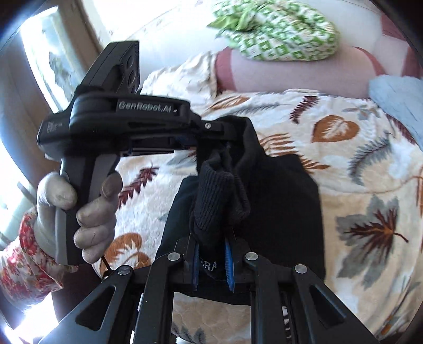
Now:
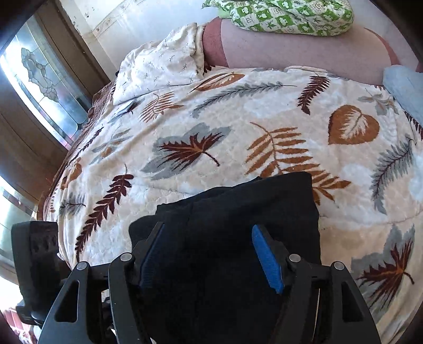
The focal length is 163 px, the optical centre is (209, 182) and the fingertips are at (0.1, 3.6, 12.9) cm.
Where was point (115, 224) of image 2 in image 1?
[140, 201]
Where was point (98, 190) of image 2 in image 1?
[126, 179]
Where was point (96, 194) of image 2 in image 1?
[124, 182]
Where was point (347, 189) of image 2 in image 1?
[326, 170]
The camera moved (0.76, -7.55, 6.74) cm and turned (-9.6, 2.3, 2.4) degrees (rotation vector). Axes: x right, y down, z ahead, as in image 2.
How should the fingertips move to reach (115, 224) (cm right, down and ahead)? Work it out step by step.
Same point in image 1: (140, 201)
Lens distortion: too large to triangulate
Depth ≈ 23.0 cm
Right of the camera ≈ -15.5 cm
Down from the camera ≈ 6.9 cm
Offset = (right, down, depth) - fingertips = (-15.5, 6.9, 23.0) - (0.1, 3.6, 12.9) = (-15.6, 3.3, 10.1) cm
Would the fingertips close on that exact spot? no
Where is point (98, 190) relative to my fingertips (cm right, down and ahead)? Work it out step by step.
Same point in image 1: (126, 179)
Lens distortion: too large to triangulate
Depth ≈ 27.5 cm
Right of the camera ≈ -22.4 cm
Down from the camera ≈ 1.7 cm
Offset = (right, down, depth) - fingertips = (-22.4, 1.7, 27.5) - (0.1, 3.6, 12.9) = (-22.5, -1.9, 14.6) cm
Would the fingertips close on that exact spot? no
